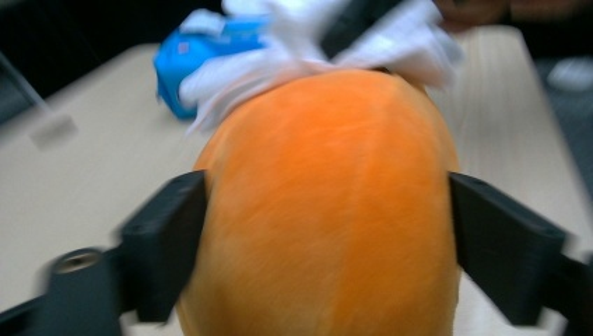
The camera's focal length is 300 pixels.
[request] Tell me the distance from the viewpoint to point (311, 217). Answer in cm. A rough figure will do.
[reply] Maybe 6 cm.
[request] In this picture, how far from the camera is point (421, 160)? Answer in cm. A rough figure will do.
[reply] The camera is 8 cm from point (421, 160).
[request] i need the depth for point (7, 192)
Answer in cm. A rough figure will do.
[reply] Somewhere near 30 cm.
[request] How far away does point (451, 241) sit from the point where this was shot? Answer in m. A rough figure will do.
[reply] Approximately 0.08 m.
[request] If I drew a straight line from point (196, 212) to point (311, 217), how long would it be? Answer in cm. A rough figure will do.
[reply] Close to 3 cm.
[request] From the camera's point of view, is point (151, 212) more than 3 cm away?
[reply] Yep.
